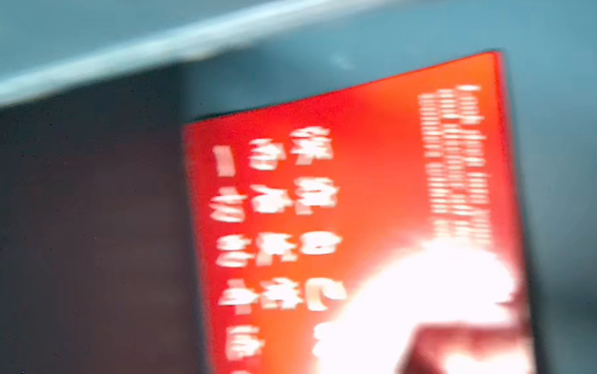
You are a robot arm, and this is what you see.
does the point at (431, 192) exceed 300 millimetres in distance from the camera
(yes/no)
no
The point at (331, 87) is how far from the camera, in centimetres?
12.9 centimetres
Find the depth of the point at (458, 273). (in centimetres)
10.7 centimetres
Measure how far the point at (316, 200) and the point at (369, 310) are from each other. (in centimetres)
3.3 centimetres
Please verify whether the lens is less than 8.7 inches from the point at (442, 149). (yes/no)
yes
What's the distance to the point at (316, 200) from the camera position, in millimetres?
132 millimetres
